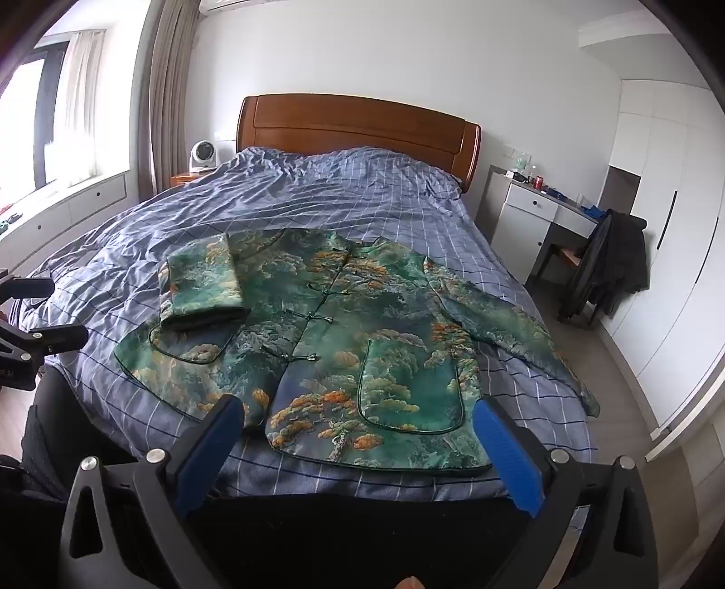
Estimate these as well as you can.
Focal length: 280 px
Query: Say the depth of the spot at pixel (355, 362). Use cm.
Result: Roughly 38.2 centimeters.
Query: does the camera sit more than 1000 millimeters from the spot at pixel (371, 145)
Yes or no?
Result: yes
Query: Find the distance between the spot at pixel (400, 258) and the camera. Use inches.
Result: Somewhere near 26.8 inches.
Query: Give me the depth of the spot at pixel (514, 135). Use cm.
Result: Somewhere near 159.8 centimeters.
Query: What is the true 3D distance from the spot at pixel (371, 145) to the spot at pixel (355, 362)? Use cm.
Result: Approximately 186.6 centimeters.
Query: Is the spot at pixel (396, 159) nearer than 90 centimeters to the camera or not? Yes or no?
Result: no
